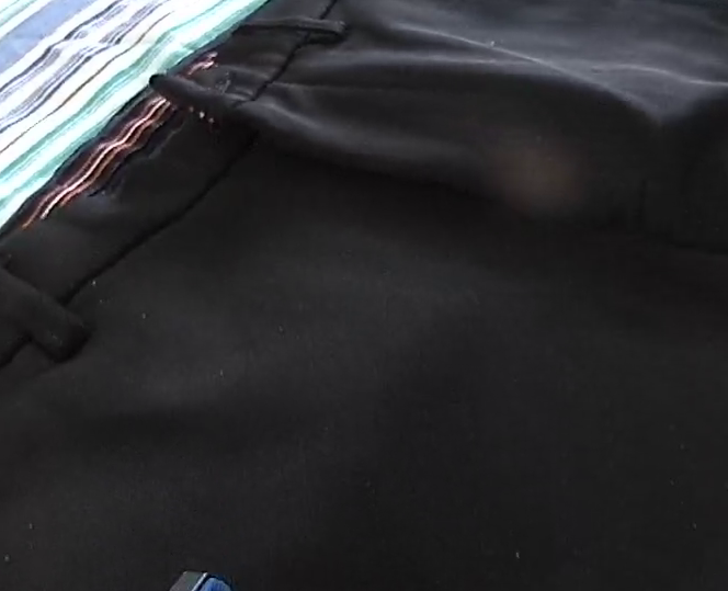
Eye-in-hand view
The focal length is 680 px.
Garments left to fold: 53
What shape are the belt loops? They are narrow, elongated strips.
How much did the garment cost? Can't tell from a photo.
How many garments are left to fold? There are 53 garments left to fold.
Pixel column 623, row 576 is how far from the camera (centimetres)? Return JSON. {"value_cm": 11.0}
Is it pixel column 365, row 91 or pixel column 578, row 343 that's farther from the camera? Return JSON. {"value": "pixel column 365, row 91"}
In this picture, how far from the camera is the black pants @ column 521, row 376 (centimetres)? Return JSON. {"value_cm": 14.3}
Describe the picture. A close-up shows black pants with belt loops lying on a colorful striped fabric, with a small blue and dark object at the bottom edge.
Of pixel column 388, row 42 and pixel column 197, row 1, which has the smaller depth? Return JSON. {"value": "pixel column 388, row 42"}
